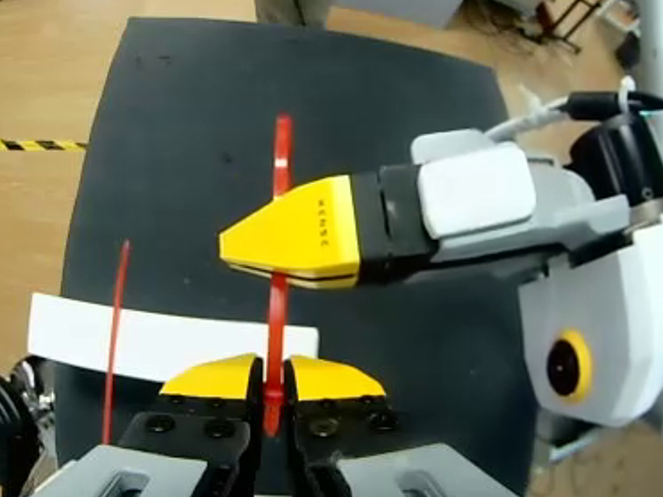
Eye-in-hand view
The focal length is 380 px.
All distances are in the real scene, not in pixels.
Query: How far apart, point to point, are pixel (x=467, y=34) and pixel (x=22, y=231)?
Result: 92.3in
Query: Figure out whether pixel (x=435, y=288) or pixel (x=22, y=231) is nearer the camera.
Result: pixel (x=435, y=288)
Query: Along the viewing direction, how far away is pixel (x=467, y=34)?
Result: 70.7in
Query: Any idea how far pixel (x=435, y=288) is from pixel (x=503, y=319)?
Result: 5.1in
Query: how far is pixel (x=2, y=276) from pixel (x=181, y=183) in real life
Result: 43.7in
